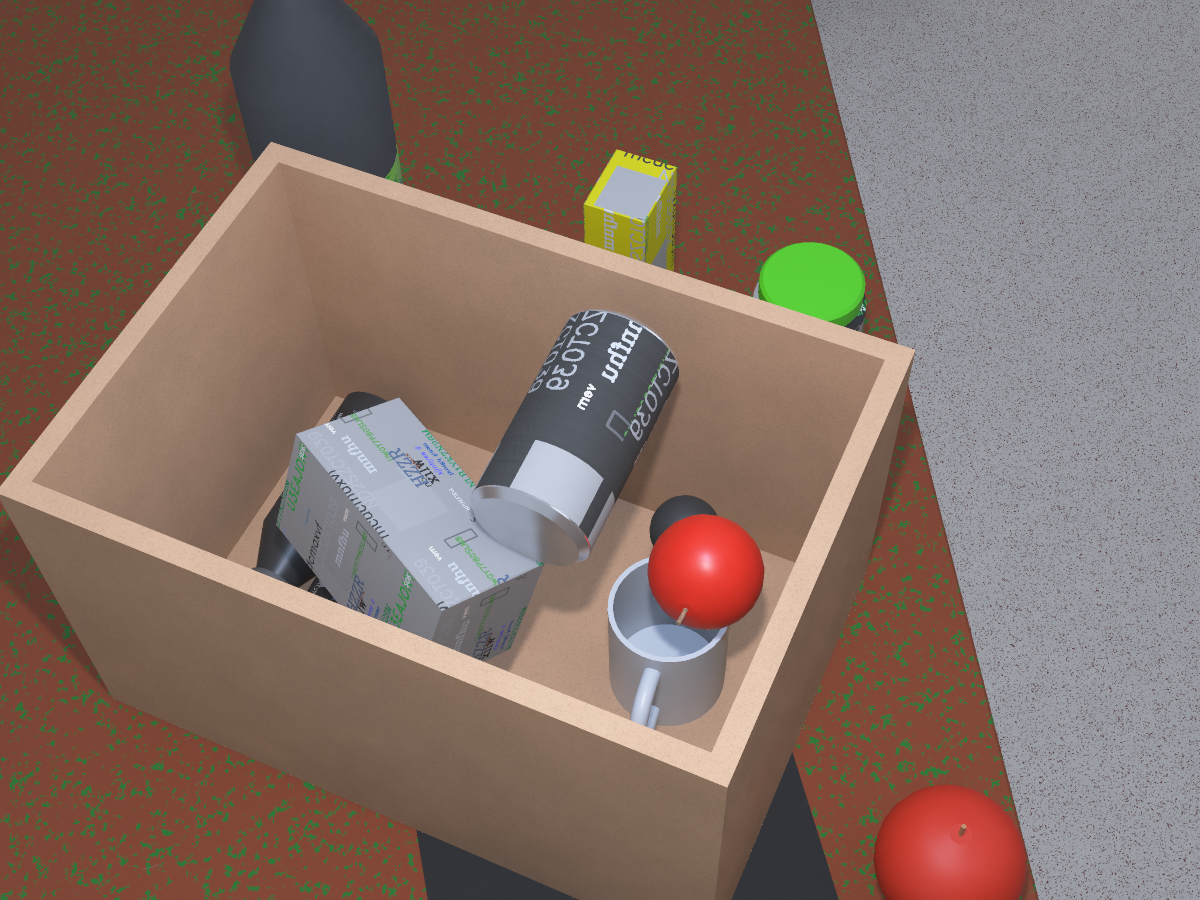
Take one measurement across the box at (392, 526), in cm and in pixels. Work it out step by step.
Physical size ≈ 15.7 cm
Opposite edges: (308, 429), (500, 652)
Size in the image = √((500 − 308)² + (652 − 429)²) = 294 px
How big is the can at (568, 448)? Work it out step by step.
Physical size ≈ 13.3 cm
Opposite edges: (516, 552), (634, 318)
Size in the image = √((634 − 516)² + (552 − 318)²) = 262 px
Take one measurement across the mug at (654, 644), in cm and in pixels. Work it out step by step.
Physical size ≈ 6.5 cm
Opposite edges: (609, 644), (727, 644)
Size in the image = 727 − 609 = 118 px
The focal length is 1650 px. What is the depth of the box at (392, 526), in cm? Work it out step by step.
Depth = focal length × physical size ÷ size in the image = 1650 × 15.7 ÷ 294 = 88.1 cm
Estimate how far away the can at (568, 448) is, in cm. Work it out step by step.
Depth = focal length × physical size ÷ size in the image = 1650 × 13.3 ÷ 262 = 83.8 cm
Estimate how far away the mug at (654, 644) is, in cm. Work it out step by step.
Depth = focal length × physical size ÷ size in the image = 1650 × 6.5 ÷ 118 = 90.9 cm
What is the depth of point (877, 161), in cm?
239.5
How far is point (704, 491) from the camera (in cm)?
100.1
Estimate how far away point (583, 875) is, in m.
0.87
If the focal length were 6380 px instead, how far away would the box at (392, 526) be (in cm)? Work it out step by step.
Depth = focal length × physical size ÷ size in the image = 6380 × 15.7 ÷ 294 = 340.7 cm
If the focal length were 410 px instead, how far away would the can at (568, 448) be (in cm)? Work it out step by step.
Depth = focal length × physical size ÷ size in the image = 410 × 13.3 ÷ 262 = 20.8 cm
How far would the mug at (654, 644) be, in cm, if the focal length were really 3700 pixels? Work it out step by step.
Depth = focal length × physical size ÷ size in the image = 3700 × 6.5 ÷ 118 = 203.8 cm
